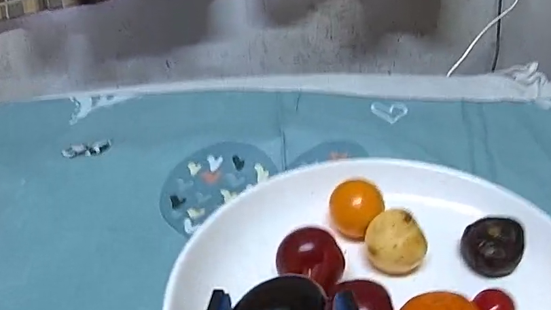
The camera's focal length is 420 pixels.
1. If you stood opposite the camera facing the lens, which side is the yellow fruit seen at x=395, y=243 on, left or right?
left
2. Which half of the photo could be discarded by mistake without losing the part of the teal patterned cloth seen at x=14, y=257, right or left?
right
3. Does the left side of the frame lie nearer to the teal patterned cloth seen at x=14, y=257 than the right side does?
yes
